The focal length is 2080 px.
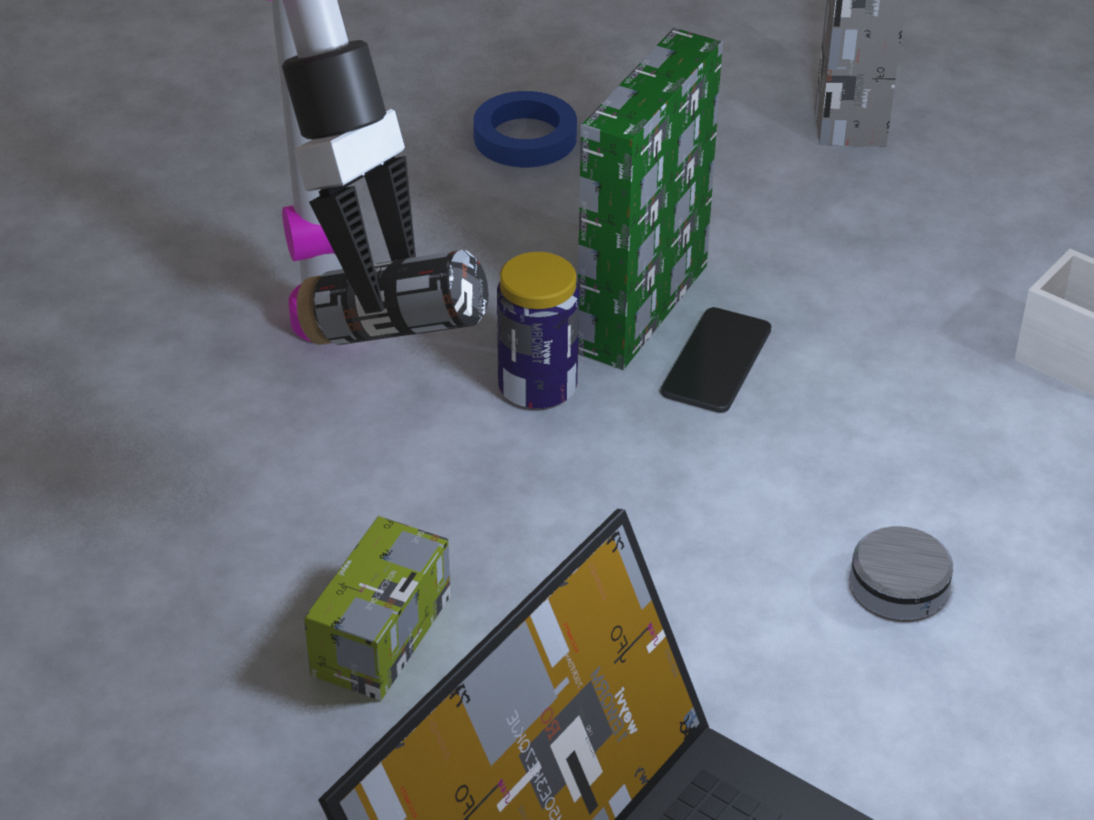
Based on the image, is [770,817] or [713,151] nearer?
[770,817]

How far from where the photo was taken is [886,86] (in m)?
2.238

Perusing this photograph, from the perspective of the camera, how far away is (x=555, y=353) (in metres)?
1.915

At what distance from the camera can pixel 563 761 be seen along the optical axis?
1538 millimetres

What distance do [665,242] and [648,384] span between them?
13.6 cm

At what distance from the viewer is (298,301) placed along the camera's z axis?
5.445 ft

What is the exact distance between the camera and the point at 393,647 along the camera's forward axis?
1.686 meters

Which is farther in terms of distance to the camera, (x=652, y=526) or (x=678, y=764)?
(x=652, y=526)

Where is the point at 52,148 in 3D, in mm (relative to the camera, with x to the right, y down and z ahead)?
(-542, -286, 2279)

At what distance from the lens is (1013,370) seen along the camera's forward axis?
2.009m

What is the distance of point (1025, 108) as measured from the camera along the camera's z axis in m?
2.348

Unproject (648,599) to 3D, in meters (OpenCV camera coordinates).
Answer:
(0.078, 0.146, 1.601)

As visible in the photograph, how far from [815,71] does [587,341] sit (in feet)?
1.905

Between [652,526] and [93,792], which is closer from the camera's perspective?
[93,792]

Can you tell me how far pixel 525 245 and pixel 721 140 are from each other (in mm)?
288

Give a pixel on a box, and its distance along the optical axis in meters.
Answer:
(377, 608), 1.676 meters

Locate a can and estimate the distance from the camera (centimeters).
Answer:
(901, 572), 175.9 centimeters

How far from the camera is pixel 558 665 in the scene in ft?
5.016

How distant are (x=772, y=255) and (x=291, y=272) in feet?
1.621
